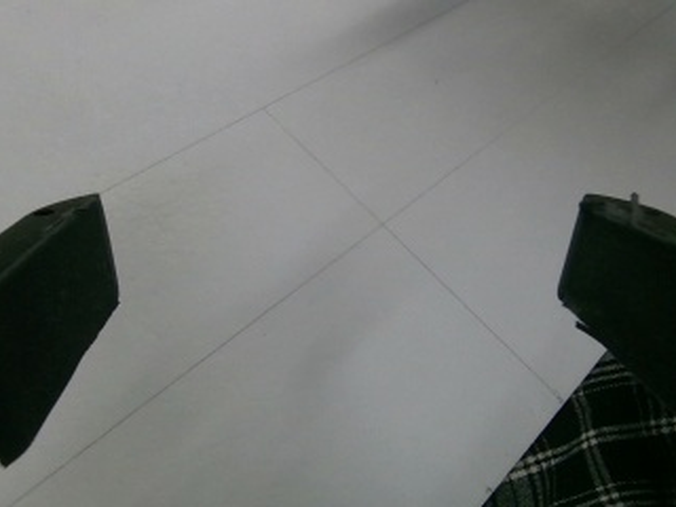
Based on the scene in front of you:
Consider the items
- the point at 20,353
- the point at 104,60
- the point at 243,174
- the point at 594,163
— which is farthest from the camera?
the point at 594,163

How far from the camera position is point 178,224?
0.201 m

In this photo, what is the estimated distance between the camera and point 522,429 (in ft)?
0.606

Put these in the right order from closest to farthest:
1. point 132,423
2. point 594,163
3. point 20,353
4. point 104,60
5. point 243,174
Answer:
point 20,353, point 132,423, point 243,174, point 104,60, point 594,163

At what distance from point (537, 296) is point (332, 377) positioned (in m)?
0.104

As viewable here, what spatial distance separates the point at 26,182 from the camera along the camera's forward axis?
0.197 meters

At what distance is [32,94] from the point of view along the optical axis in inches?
8.75

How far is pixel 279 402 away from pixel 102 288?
104 millimetres

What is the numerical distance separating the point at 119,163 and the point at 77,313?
0.157m

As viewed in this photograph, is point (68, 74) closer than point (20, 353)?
No

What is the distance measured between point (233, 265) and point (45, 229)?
127mm

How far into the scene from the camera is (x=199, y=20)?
0.269 m

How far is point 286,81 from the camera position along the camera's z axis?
25.6 centimetres

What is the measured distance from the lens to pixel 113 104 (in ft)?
0.747

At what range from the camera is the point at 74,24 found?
251 mm

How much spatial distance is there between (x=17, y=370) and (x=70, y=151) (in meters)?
0.182

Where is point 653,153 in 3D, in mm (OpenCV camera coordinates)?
(182, -58, 276)

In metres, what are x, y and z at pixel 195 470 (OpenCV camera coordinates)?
(-0.050, 0.075, 0.155)

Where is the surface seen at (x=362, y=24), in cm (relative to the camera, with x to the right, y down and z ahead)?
(1.5, -14.5, 29.0)

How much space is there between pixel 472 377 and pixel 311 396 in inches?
2.64

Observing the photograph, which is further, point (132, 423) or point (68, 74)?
point (68, 74)

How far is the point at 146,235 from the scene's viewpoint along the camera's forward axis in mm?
195

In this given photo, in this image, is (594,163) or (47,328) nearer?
(47,328)
